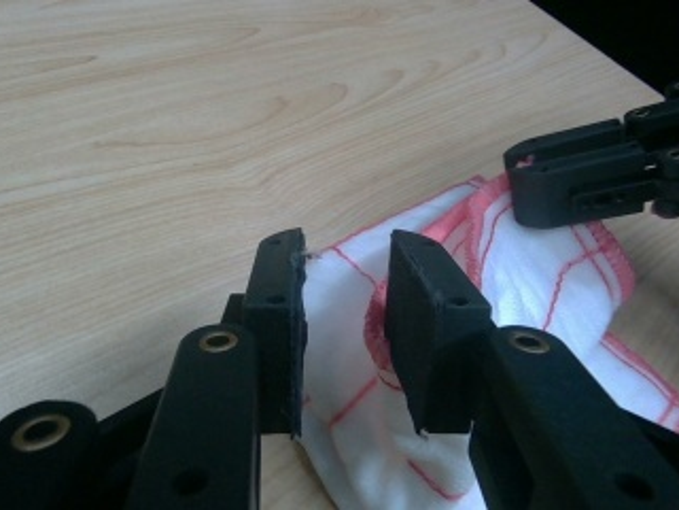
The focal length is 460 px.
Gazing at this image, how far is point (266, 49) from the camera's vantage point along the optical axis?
264 mm

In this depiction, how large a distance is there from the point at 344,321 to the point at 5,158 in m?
0.148

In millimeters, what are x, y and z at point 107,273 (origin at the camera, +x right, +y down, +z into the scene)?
(-82, 6, 155)

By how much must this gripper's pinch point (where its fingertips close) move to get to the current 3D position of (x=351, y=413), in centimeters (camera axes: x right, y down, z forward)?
(0.2, 3.9, 0.9)

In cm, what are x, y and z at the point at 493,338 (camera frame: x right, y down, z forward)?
(2.4, 1.3, 7.5)

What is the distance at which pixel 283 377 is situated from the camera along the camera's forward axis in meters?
0.079

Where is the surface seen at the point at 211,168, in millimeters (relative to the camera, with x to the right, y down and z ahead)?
(-56, -38, 198)

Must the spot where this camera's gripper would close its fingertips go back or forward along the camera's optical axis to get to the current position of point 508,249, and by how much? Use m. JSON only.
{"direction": "forward", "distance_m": 0.055}

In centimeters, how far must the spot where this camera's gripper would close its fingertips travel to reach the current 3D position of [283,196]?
9.7

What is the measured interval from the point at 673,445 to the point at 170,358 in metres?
0.128

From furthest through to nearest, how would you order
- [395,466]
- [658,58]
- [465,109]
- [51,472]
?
[658,58], [465,109], [395,466], [51,472]

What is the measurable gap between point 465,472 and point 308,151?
160mm

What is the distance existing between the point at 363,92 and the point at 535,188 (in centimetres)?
13.6

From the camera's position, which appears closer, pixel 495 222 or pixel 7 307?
pixel 7 307

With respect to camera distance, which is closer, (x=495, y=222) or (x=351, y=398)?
(x=351, y=398)

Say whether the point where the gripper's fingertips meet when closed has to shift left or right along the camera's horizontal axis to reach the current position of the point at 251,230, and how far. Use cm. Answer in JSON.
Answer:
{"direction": "left", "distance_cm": 3.7}

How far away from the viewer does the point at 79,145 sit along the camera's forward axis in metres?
0.184

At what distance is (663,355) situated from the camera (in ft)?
0.707

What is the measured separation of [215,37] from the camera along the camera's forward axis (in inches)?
10.11

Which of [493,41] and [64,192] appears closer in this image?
[64,192]

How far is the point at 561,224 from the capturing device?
6.68 inches

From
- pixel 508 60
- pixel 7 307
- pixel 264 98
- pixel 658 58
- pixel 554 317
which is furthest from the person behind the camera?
pixel 658 58

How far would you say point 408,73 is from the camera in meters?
0.295

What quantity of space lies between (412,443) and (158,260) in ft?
0.355

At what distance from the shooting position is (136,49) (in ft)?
0.754

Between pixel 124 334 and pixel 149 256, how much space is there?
0.032 m

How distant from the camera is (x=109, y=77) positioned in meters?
0.212
